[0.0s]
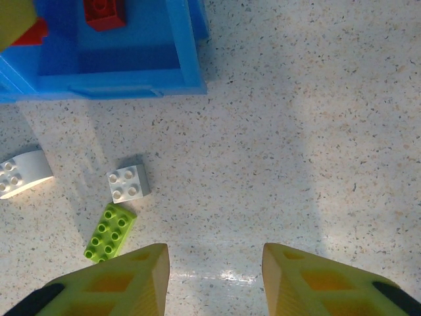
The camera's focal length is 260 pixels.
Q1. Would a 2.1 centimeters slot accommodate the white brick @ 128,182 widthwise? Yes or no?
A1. No.

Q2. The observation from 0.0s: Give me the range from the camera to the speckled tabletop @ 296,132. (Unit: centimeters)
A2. Roughly 24.2 centimeters.

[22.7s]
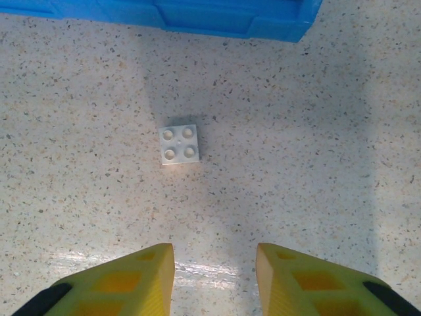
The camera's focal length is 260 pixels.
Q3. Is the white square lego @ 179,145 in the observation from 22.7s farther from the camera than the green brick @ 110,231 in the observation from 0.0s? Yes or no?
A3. No.

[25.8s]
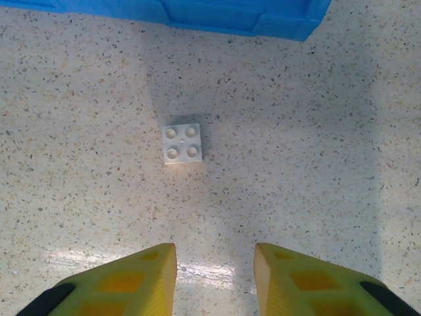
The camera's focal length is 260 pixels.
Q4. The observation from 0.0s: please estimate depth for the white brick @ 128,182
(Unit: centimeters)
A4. Roughly 24.6 centimeters.

